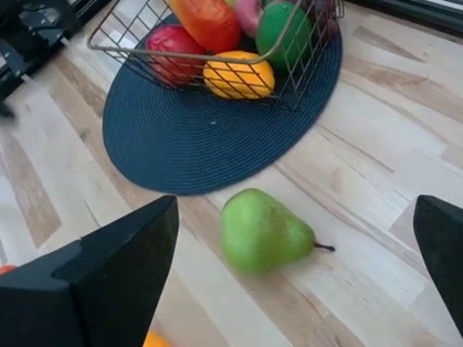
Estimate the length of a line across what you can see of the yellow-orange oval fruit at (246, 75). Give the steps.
Real span ≈ 8.5 cm
Edge pixels: (203, 75), (273, 75)
Span in pixels = 273 - 203 = 70 px
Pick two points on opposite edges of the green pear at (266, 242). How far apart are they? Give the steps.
Real span ≈ 6.7 cm
Edge pixels: (242, 272), (291, 212)
Span in pixels = √((291 - 242)² + (272 - 212)²) = 77 px
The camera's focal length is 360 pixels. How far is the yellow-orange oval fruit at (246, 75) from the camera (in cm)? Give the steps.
Distance from the camera = focal length · real span / span in pixels = 360 · 8.5 / 70 = 43.7 cm
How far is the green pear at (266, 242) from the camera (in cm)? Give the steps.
Distance from the camera = focal length · real span / span in pixels = 360 · 6.7 / 77 = 31.3 cm
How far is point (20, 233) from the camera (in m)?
0.51
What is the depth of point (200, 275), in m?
0.37
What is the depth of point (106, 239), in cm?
7.7
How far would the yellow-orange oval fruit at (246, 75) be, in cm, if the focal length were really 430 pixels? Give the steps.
Distance from the camera = focal length · real span / span in pixels = 430 · 8.5 / 70 = 52.2 cm
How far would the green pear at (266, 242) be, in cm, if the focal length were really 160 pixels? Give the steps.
Distance from the camera = focal length · real span / span in pixels = 160 · 6.7 / 77 = 13.9 cm
